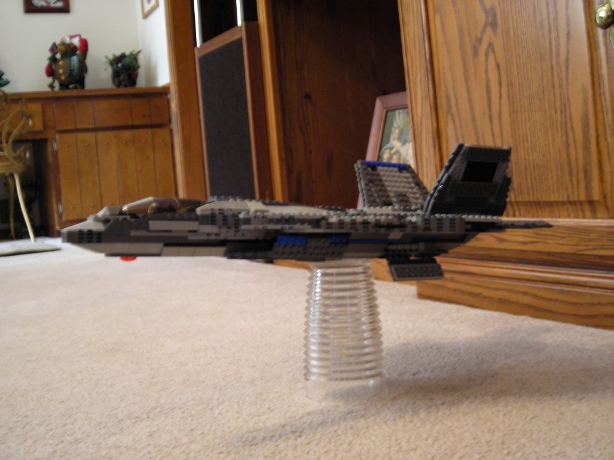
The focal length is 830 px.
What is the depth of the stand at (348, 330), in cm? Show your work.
Opposite edges: (343, 260), (343, 400)
True size ≈ 14.0 cm
Size in the image = 400 - 260 = 140 px
Depth = focal length * true size / size in the image = 830 * 14.0 / 140 = 83.0 cm
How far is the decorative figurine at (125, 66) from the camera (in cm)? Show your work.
Opposite edges: (123, 52), (123, 87)
True size ≈ 19.3 cm
Size in the image = 87 - 52 = 35 px
Depth = focal length * true size / size in the image = 830 * 19.3 / 35 = 457.7 cm
